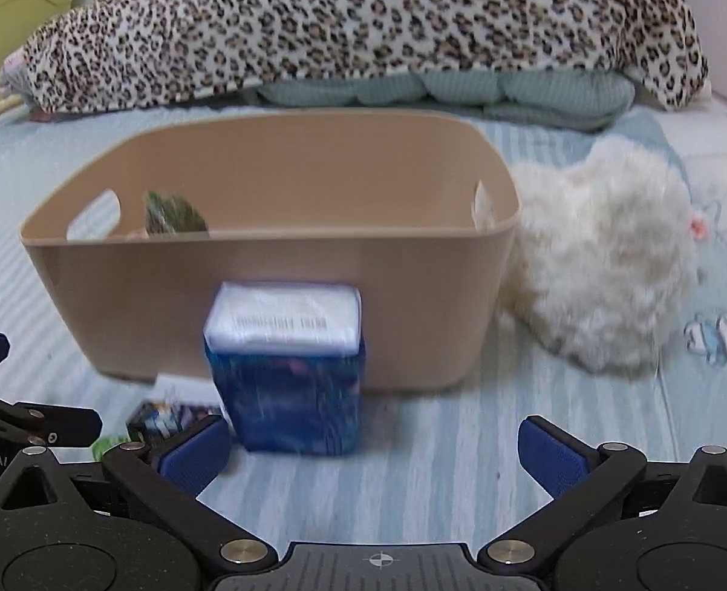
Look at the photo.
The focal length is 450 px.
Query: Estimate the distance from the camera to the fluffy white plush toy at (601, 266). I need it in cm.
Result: Looks like 24.9 cm.
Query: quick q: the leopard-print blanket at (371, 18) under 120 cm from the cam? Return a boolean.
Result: true
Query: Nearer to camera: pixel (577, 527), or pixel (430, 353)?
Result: Pretty sure it's pixel (577, 527).
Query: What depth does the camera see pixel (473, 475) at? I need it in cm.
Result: It's about 22.6 cm away.
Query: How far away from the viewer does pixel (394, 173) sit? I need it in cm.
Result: Around 37.4 cm.
